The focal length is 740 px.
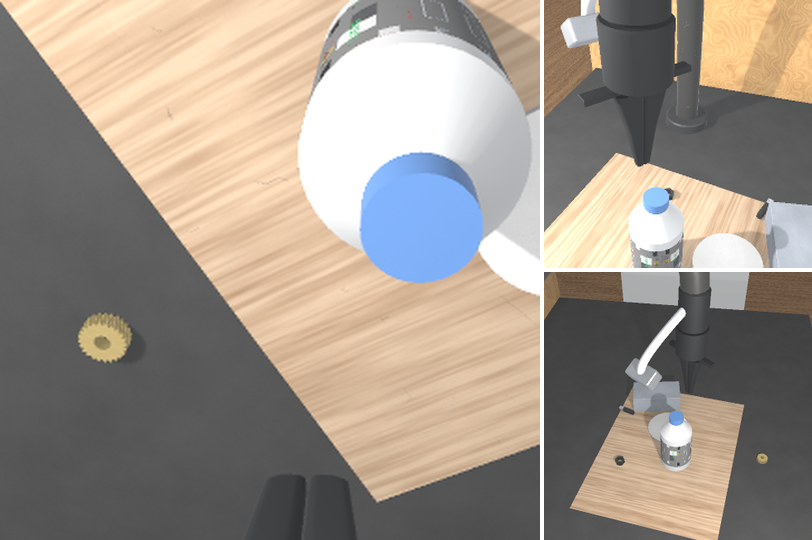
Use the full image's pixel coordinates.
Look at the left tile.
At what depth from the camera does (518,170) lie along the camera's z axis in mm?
202

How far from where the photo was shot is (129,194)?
0.343m

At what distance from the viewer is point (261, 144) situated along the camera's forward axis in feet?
1.055

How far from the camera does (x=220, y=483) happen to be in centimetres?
43.4

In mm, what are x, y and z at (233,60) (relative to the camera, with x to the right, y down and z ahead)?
(-14, -85, 305)

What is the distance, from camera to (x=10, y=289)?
379 millimetres

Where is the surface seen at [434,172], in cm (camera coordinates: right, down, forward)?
(3.9, -2.3, 16.9)

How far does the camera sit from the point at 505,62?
0.947ft

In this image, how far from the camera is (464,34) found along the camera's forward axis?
0.214 m

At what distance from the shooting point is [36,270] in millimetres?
372

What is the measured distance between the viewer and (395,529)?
43.8 cm
